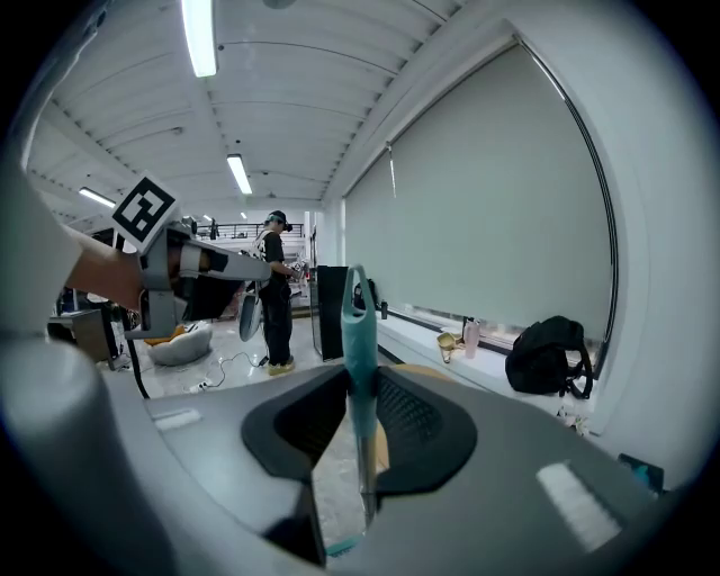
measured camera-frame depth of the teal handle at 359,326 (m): 0.10
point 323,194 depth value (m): 3.77
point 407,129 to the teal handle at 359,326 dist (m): 2.20
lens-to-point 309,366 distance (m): 1.70
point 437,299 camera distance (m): 1.39
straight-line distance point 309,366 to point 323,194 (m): 3.73
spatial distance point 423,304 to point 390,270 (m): 0.62
